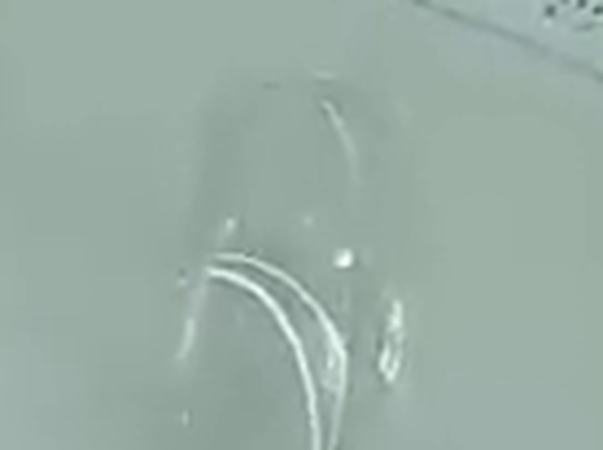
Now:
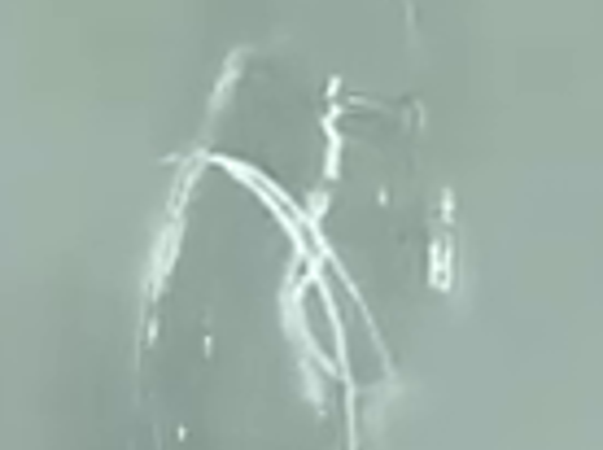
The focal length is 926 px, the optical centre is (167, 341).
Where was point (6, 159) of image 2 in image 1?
[31, 311]
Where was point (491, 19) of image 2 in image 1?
[427, 192]
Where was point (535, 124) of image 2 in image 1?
[467, 269]
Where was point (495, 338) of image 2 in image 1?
[443, 433]
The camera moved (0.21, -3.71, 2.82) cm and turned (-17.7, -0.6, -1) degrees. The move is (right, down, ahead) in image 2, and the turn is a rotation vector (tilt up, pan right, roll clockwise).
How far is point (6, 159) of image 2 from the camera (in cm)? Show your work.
In image 1: (31, 311)
Lens distortion: small
With the camera's turn undone = (31, 311) rotated by (17.7, 0.6, 1) degrees = (36, 10)
Disparity in y = 10 - 159 = -149 px
Pixels from centre = 10 - 341 = -331 px
Depth = (focal length · move down - pixels from centre · move ahead) / disparity = (926 · (-3.71) - (-331) · 2.82) / (-149) = (-3435.46 - (-933.42)) / (-149) = -2502.04 / (-149) = 16.8 cm
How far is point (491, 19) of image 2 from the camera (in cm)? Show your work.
In image 1: (427, 192)
Lens distortion: too large to triangulate
Depth ≈ 17.9 cm
